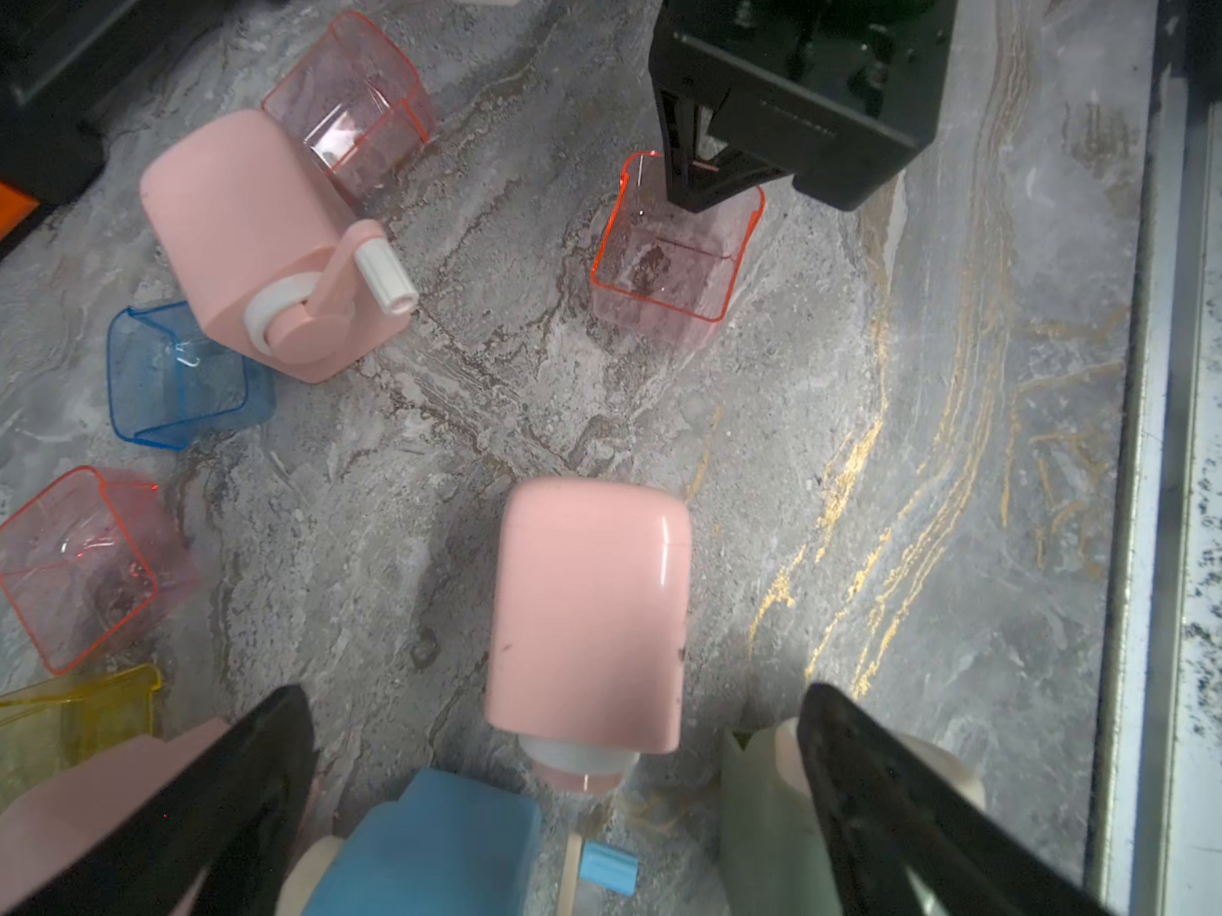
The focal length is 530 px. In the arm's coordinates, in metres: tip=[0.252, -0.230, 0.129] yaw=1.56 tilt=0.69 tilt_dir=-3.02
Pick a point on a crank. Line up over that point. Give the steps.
Crank: at (337, 280)
Where the gripper would land: (577, 663)
Gap right in the picture ≈ -0.073 m
Gap up in the picture ≈ 0.103 m
Picture right, in the arm's axes = (cos(yaw), sin(yaw)) = (cos(1.56), sin(1.56)) = (0.011, 1.000)
Picture up, in the arm's axes = (-sin(yaw), cos(yaw)) = (-1.000, 0.011)
Move = gap right * picture right + gap up * picture up = -0.073 * (0.011, 1.000) + 0.103 * (-1.000, 0.011) = (-0.104, -0.072) m
New position = tip + move = (0.252, -0.230) + (-0.104, -0.072) = (0.148, -0.302) m
Length of the move = sqrt((-0.104)^2 + (-0.072)^2) = 0.126 m
Already lined up (within 0.02 m)? 0.126 >= 0.02, so no
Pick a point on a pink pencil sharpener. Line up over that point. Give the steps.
Pink pencil sharpener: at (590, 611)
Where the gripper would land: (577, 663)
Gap right in the picture ≈ 0.004 m
Gap up in the picture ≈ 0.012 m
Picture right, in the arm's axes = (cos(yaw), sin(yaw)) = (cos(1.56), sin(1.56)) = (0.011, 1.000)
Picture up, in the arm's axes = (-sin(yaw), cos(yaw)) = (-1.000, 0.011)
Move = gap right * picture right + gap up * picture up = 0.004 * (0.011, 1.000) + 0.012 * (-1.000, 0.011) = (-0.012, 0.004) m
New position = tip + move = (0.252, -0.230) + (-0.012, 0.004) = (0.240, -0.226) m
Length of the move = sqrt((-0.012)^2 + 0.004^2) = 0.013 m
Already lined up (within 0.02 m)? 0.013 < 0.02, so yes
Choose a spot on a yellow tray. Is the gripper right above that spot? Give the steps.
Yellow tray: at (60, 725)
Where the gripper would land: (577, 663)
Gap right in the picture ≈ -0.213 m
Gap up in the picture ≈ -0.038 m
Picture right, in the arm's axes = (cos(yaw), sin(yaw)) = (cos(1.56), sin(1.56)) = (0.011, 1.000)
Picture up, in the arm's axes = (-sin(yaw), cos(yaw)) = (-1.000, 0.011)
Move = gap right * picture right + gap up * picture up = -0.213 * (0.011, 1.000) + (-0.038) * (-1.000, 0.011) = (0.036, -0.213) m
New position = tip + move = (0.252, -0.230) + (0.036, -0.213) = (0.288, -0.443) m
Length of the move = sqrt(0.036^2 + (-0.213)^2) = 0.216 m
Lined up (within 0.02 m)? 0.216 >= 0.02, so no
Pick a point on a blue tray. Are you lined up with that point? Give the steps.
Blue tray: at (175, 383)
Where the gripper would land: (577, 663)
Gap right in the picture ≈ -0.191 m
Gap up in the picture ≈ 0.097 m
Picture right, in the arm's axes = (cos(yaw), sin(yaw)) = (cos(1.56), sin(1.56)) = (0.011, 1.000)
Picture up, in the arm's axes = (-sin(yaw), cos(yaw)) = (-1.000, 0.011)
Move = gap right * picture right + gap up * picture up = -0.191 * (0.011, 1.000) + 0.097 * (-1.000, 0.011) = (-0.099, -0.190) m
New position = tip + move = (0.252, -0.230) + (-0.099, -0.190) = (0.153, -0.420) m
Length of the move = sqrt((-0.099)^2 + (-0.190)^2) = 0.214 m
Lined up (within 0.02 m)? 0.214 >= 0.02, so no
